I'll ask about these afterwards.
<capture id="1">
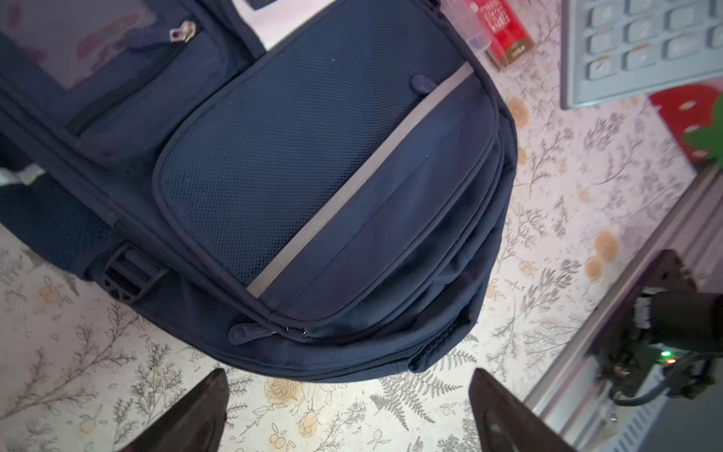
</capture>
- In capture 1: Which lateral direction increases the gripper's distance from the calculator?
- Left
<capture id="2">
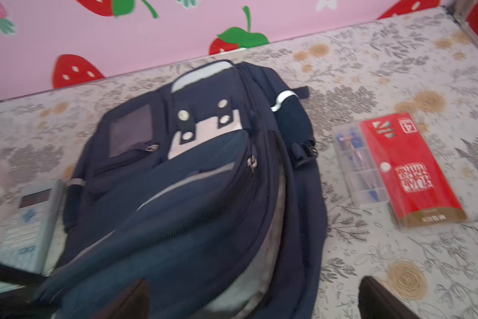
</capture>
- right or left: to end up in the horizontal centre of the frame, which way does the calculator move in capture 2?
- Right
